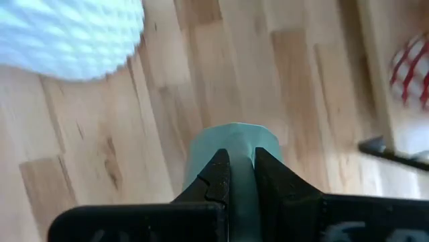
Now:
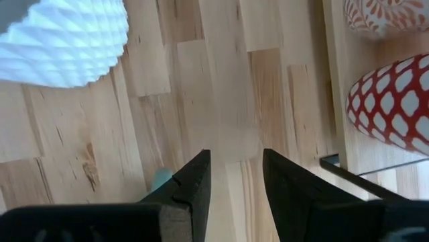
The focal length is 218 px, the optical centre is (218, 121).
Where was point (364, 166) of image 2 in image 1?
[416, 145]
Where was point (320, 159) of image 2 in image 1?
[358, 144]
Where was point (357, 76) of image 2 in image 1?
[399, 45]
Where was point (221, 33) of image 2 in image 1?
[240, 14]
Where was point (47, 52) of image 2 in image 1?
[62, 26]
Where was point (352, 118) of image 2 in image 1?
[399, 90]
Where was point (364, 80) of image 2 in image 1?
[410, 45]
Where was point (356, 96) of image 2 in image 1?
[402, 64]
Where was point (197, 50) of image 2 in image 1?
[216, 34]
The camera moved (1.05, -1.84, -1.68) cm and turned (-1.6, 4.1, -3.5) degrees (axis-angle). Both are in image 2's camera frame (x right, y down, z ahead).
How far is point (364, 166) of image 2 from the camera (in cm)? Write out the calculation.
Match in image 1: (416, 145)
Lens distortion: small
Corrected for the turn = (416, 145) rotated by (1.6, -4.1, 3.5) degrees = (387, 148)
Parallax in x = 387 − 364 = 23 px
Pixels from centre = 387 − 218 = 169 px
Depth = (focal length × move right − pixels from centre × move ahead) ÷ parallax = (218 × 1.05 − 169 × (-1.68)) ÷ 23 = (228.9 − (-283.92)) ÷ 23 = 512.82 ÷ 23 = 22.3 cm
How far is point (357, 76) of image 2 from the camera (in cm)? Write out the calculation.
Match in image 1: (399, 45)
Lens distortion: small
Corrected for the turn = (399, 45) rotated by (1.6, -4.1, 3.5) degrees = (380, 53)
Parallax in x = 380 − 357 = 23 px
Pixels from centre = 380 − 218 = 162 px
Depth = (focal length × move right − pixels from centre × move ahead) ÷ parallax = (218 × 1.05 − 162 × (-1.68)) ÷ 23 = (228.9 − (-272.16)) ÷ 23 = 501.06 ÷ 23 = 21.8 cm
